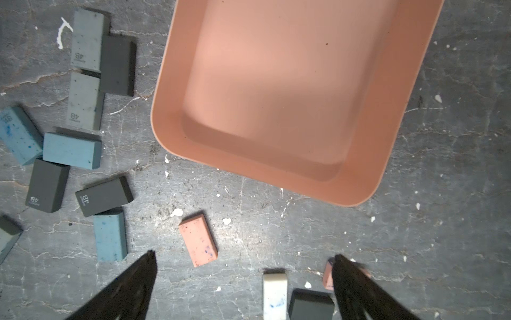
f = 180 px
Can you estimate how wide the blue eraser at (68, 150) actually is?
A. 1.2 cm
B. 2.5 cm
B
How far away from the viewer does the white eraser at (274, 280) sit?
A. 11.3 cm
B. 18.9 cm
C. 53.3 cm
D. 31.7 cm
B
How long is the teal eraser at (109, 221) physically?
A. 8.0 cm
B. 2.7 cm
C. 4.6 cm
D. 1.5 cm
C
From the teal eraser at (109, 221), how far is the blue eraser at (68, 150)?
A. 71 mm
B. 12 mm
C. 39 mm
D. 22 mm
A
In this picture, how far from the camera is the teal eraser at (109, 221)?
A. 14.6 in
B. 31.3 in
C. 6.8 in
C
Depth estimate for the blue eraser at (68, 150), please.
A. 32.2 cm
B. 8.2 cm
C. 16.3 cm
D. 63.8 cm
C
